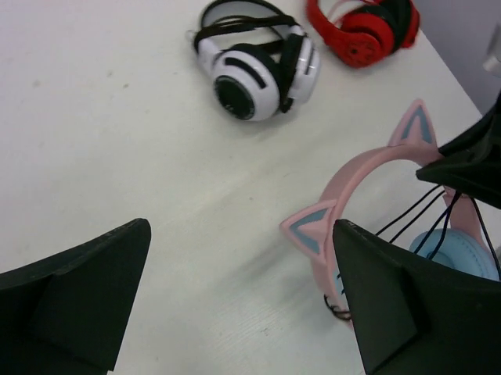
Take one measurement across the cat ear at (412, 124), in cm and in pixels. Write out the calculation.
True span ≈ 3.9 cm
Endpoints: (412, 144), (414, 101)
Apparent span = √((414 - 412)² + (144 - 101)²) = 43 px
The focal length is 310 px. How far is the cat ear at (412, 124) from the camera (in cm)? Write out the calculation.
Distance from the camera = focal length · true span / apparent span = 310 · 3.9 / 43 = 28.1 cm
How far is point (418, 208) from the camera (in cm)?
47.1
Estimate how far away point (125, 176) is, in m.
0.387
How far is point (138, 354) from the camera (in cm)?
34.1
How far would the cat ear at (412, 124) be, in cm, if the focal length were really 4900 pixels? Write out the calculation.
Distance from the camera = focal length · true span / apparent span = 4900 · 3.9 / 43 = 444.4 cm
